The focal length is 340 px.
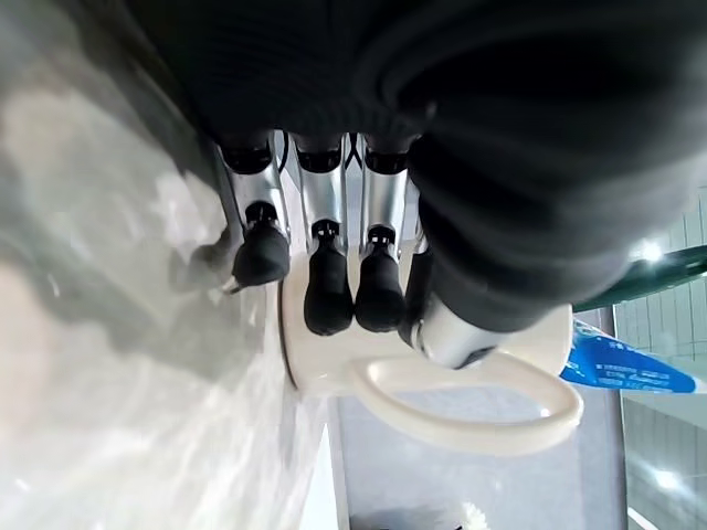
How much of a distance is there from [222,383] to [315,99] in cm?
7.7

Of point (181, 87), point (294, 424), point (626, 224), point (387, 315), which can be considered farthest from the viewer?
point (294, 424)

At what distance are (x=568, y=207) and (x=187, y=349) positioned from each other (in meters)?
0.081

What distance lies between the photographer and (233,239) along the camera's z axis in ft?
0.369

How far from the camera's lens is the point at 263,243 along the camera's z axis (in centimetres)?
10.7

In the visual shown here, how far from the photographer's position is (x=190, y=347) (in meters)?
0.083

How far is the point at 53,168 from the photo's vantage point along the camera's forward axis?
4.9 cm

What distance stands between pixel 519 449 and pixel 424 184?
0.102m

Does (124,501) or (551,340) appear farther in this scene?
(551,340)

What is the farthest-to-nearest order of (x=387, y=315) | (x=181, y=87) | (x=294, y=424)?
(x=294, y=424), (x=387, y=315), (x=181, y=87)

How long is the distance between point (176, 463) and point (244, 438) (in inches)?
1.36

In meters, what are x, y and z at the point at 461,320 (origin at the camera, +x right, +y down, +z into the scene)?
(0.025, 0.009, 0.083)

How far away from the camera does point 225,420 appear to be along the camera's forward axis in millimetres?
99

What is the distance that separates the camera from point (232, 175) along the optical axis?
109 millimetres

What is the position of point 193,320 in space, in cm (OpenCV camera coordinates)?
(-4.0, 0.9, 8.4)

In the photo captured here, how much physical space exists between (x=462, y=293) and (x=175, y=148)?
0.071 metres

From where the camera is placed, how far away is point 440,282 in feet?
0.254

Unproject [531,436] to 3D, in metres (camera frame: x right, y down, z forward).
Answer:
(0.058, 0.051, 0.116)

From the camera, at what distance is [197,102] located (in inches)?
2.93

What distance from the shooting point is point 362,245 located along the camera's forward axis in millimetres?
145

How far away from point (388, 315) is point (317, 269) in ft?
0.117

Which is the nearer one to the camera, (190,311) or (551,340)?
(190,311)

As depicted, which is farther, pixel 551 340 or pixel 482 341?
pixel 551 340
